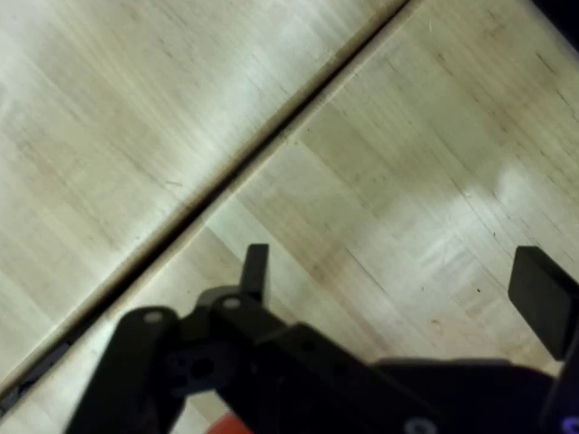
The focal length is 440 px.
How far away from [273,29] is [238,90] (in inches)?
1.48

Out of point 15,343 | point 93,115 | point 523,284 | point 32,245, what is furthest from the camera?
point 15,343

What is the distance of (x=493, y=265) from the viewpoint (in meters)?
0.239

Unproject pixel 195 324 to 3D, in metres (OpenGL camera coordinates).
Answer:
(-0.024, -0.028, -0.115)

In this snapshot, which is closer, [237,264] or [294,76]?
[294,76]

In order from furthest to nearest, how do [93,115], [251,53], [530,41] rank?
[93,115] → [251,53] → [530,41]

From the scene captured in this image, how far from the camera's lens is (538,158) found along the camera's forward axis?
22.0 cm

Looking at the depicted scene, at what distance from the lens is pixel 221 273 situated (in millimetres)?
281

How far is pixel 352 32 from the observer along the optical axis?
8.93 inches

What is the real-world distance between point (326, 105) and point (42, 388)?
0.978ft

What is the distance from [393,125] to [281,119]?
6.2 cm

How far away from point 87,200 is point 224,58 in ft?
0.425

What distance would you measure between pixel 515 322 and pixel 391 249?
8.1 centimetres

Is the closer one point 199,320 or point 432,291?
point 199,320

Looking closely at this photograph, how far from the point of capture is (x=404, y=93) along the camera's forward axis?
0.749ft

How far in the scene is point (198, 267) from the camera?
0.284m

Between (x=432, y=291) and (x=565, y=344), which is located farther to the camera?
(x=432, y=291)

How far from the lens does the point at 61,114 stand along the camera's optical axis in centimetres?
27.9

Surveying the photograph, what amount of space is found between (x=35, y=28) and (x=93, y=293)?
169 mm

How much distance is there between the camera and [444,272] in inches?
9.70

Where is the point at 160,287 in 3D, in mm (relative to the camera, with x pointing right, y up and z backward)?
(-84, -47, -295)

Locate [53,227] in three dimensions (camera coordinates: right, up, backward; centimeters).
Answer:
(-15.6, -0.7, -30.3)

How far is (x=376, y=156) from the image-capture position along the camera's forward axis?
239 mm
